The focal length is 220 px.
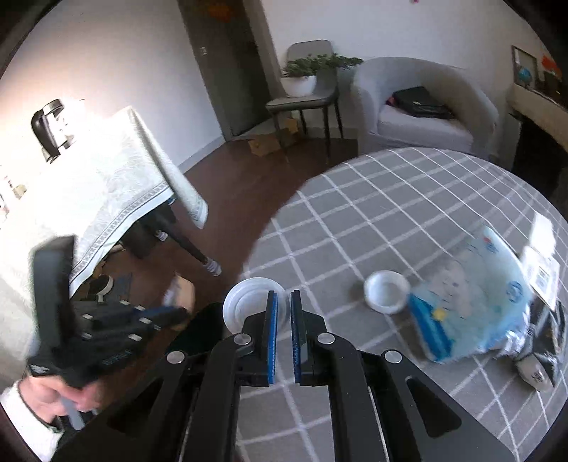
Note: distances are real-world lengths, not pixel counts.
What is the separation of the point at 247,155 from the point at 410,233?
1721 millimetres

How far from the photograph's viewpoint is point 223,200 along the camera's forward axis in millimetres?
1295

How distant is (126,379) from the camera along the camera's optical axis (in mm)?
592

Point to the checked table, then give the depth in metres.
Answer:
[390, 199], 0.209 metres

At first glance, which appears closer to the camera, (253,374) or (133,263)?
(253,374)

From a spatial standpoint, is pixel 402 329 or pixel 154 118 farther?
pixel 154 118

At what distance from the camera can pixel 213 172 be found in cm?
164.4

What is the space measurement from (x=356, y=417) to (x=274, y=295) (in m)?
0.084

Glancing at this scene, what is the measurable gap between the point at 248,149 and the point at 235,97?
801 millimetres

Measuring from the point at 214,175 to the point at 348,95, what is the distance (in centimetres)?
117.7

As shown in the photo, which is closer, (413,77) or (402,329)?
(402,329)

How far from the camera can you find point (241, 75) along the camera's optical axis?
1.925 metres

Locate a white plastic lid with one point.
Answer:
(245,302)

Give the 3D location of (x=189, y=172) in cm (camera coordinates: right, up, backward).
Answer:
(-87.8, 62.5, -183.0)

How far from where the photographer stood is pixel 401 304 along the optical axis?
0.133 metres

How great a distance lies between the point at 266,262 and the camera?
18.8 cm

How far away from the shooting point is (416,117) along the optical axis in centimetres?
77.7

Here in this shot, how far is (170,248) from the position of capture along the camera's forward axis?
109.3cm

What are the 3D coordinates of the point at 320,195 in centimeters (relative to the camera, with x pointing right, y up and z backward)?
(4.1, 4.9, -23.6)
